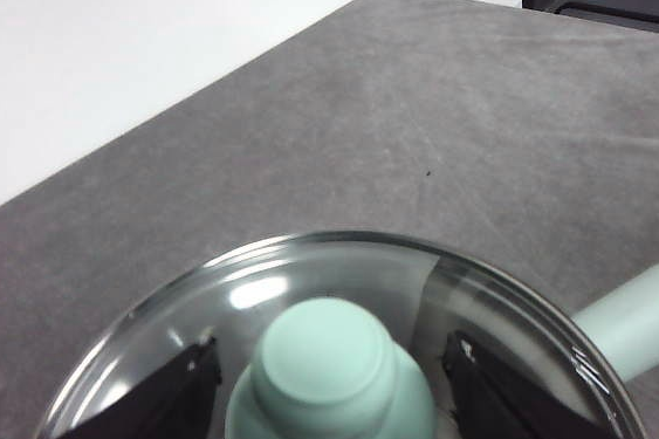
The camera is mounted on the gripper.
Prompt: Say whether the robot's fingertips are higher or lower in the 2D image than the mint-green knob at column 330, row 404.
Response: higher

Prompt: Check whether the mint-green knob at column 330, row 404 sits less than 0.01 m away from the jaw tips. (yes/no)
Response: no

